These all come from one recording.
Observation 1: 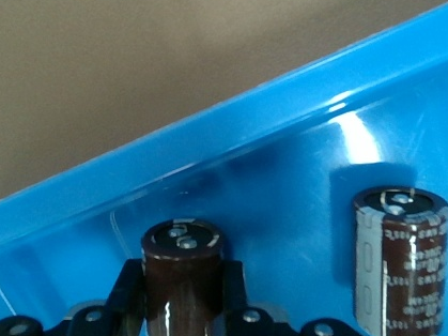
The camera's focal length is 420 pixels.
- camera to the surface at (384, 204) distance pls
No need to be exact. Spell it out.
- fourteen centimetres
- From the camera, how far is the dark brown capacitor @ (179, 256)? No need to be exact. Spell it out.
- fourteen centimetres
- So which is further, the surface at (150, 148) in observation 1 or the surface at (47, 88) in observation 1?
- the surface at (47, 88) in observation 1
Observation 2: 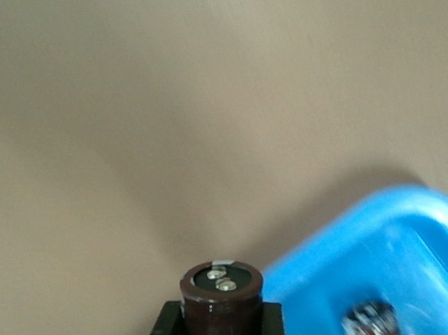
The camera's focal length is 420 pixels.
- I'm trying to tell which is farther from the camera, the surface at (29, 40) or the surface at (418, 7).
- the surface at (29, 40)
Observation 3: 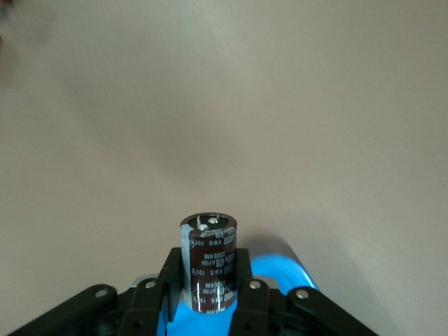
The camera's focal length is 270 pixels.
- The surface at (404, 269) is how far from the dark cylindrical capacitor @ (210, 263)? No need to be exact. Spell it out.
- twenty-four centimetres
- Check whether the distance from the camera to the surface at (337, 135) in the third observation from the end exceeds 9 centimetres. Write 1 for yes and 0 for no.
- 1
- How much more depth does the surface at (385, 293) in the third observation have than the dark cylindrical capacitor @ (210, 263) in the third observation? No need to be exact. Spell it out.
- fourteen centimetres
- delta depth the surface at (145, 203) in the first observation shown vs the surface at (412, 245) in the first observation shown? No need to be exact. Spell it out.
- three centimetres
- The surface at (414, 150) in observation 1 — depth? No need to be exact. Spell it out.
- fifteen centimetres
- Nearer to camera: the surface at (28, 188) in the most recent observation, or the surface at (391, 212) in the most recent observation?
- the surface at (391, 212) in the most recent observation
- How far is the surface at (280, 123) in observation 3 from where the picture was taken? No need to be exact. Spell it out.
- twenty-seven centimetres
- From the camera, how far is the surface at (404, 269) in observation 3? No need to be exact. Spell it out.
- twenty-seven centimetres
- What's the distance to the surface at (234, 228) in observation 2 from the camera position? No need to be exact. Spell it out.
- twenty-five centimetres
